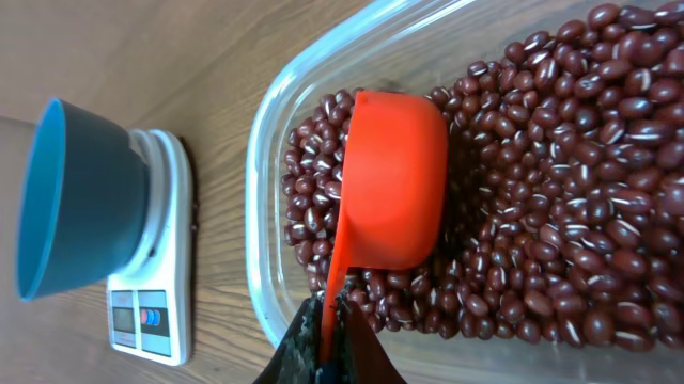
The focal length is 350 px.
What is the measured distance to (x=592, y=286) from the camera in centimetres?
8.8

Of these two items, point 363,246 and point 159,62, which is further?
point 159,62

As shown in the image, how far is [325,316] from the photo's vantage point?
0.08 metres

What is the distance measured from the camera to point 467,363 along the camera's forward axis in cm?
14.7

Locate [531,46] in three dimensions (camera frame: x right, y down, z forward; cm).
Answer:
(6.5, -4.8, 11.6)

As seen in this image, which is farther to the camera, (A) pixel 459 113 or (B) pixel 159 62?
(B) pixel 159 62

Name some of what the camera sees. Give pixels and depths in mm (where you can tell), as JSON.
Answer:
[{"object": "clear tub", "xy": [259, 214]}, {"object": "red-orange scoop", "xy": [390, 192], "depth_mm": 101}, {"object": "beans", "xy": [556, 214], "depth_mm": 104}]

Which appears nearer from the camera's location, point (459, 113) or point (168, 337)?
point (459, 113)

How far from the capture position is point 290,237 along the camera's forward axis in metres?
0.14

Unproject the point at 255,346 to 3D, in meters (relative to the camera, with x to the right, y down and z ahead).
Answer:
(-0.058, 0.109, 0.240)

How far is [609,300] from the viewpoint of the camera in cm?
8.7

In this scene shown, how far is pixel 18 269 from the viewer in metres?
0.31

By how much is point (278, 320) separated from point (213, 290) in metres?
0.18

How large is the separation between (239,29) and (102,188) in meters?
0.18

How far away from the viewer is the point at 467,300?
112 millimetres

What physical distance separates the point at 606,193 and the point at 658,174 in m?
0.01

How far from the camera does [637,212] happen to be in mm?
89

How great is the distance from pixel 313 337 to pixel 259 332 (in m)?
0.19
